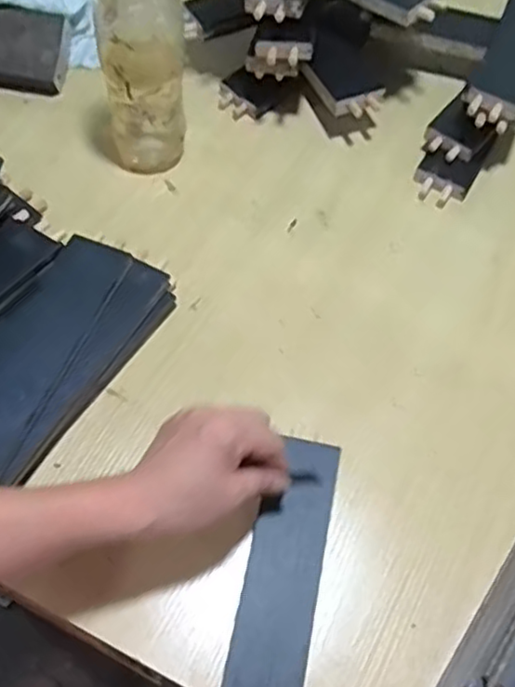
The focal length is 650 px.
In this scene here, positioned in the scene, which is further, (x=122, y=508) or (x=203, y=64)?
(x=203, y=64)

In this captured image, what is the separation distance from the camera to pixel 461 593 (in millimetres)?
472

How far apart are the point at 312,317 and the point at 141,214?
202 millimetres

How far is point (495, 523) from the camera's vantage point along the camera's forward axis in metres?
0.50

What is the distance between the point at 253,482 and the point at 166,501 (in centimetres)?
6.9

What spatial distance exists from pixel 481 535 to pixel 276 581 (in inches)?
6.75

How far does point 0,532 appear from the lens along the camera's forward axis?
1.148 ft

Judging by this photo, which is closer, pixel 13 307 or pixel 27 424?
pixel 27 424

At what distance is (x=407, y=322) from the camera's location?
61.1 centimetres

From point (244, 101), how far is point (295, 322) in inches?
11.07

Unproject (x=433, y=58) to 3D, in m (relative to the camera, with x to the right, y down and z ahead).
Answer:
(0.200, -0.315, 0.830)

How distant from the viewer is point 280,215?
68.3cm

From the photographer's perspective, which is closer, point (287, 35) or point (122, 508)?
point (122, 508)

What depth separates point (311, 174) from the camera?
28.36 inches

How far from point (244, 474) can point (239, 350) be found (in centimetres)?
16.8

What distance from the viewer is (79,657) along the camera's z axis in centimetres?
118.5

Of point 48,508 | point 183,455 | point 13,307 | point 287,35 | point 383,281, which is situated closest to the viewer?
point 48,508

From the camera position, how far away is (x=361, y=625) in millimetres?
459

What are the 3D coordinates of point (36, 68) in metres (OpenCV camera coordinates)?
(-0.229, -0.276, 0.736)

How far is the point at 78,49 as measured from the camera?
2.608 ft

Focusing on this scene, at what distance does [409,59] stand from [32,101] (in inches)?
16.77

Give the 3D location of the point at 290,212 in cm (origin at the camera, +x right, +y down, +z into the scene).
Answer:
(3.2, -12.4, 68.4)

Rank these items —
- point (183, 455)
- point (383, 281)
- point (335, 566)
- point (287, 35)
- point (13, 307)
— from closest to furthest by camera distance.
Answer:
1. point (183, 455)
2. point (335, 566)
3. point (13, 307)
4. point (383, 281)
5. point (287, 35)
